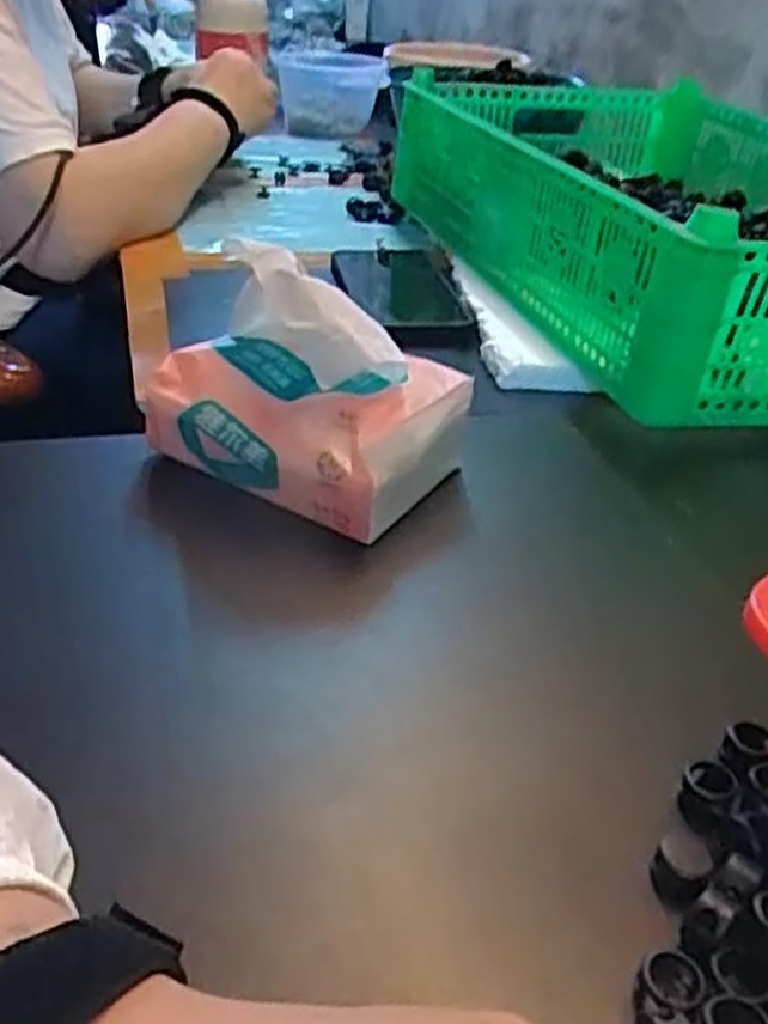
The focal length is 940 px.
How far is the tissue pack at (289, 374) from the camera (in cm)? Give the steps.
Edges: (169, 351), (419, 503)
Real size ≈ 14.1 cm
Size in pixels = √((419 - 169)² + (503 - 351)²) = 293 px
Depth = focal length · real size / size in pixels = 940 · 14.1 / 293 = 45.2 cm
